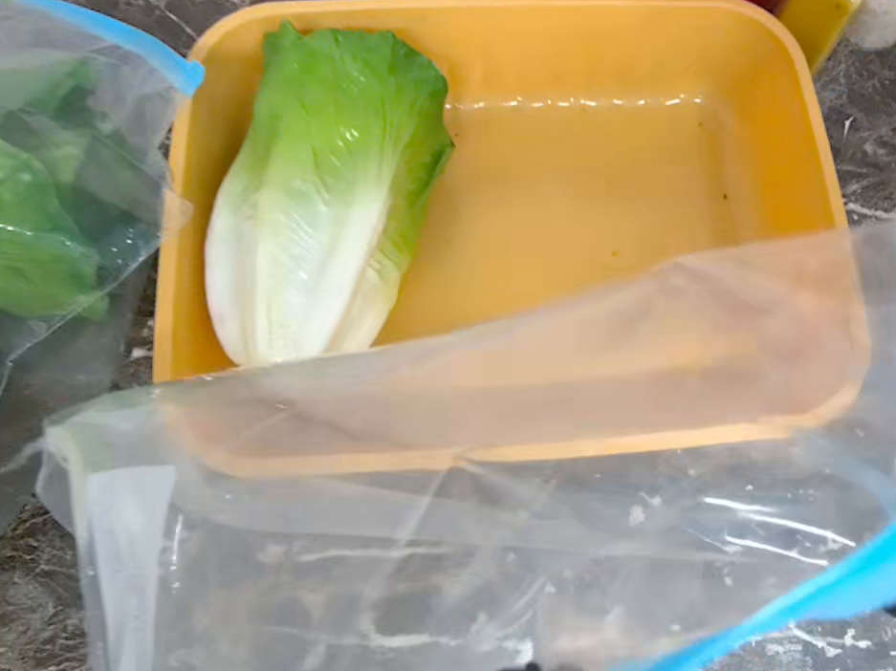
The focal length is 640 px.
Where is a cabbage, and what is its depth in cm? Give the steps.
Position in the image: (323, 196)
Endpoints: (229, 172), (419, 231)
Span in the image = sqrt((419 - 229)^2 + (231 - 172)^2) = 199 px
Actual span ≈ 9.9 cm
Depth = focal length * actual span / span in the image = 640 * 9.9 / 199 = 31.8 cm
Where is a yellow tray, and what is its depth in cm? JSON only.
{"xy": [635, 124], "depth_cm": 43.2}
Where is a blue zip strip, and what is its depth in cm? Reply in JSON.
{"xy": [183, 69], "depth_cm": 33.9}
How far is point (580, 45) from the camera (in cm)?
39.7
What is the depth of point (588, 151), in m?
0.424
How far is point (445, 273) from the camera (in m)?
0.393
